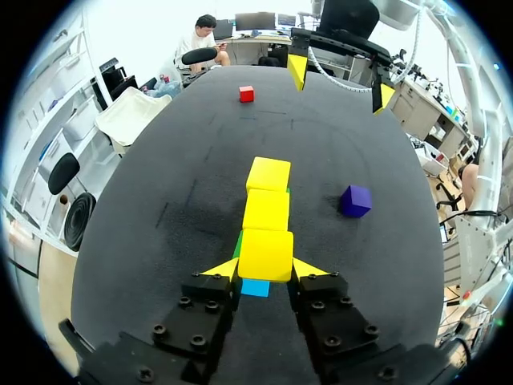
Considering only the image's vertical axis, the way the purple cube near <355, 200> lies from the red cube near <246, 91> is down.
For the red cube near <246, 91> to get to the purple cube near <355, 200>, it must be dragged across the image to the right.
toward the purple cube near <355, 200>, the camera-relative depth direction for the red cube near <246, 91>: closer
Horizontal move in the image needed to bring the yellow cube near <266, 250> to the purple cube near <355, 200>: right.
